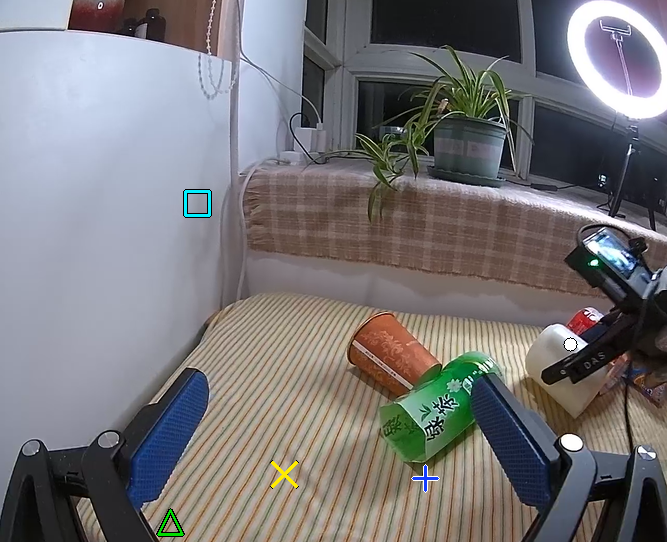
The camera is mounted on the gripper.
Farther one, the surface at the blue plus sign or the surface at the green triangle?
surface at the blue plus sign

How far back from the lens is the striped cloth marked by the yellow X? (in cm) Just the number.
21.8

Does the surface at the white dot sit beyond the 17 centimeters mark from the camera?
yes

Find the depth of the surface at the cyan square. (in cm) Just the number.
41.6

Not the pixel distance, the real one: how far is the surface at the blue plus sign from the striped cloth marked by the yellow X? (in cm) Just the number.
11.7

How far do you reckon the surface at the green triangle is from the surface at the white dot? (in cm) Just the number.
41.7

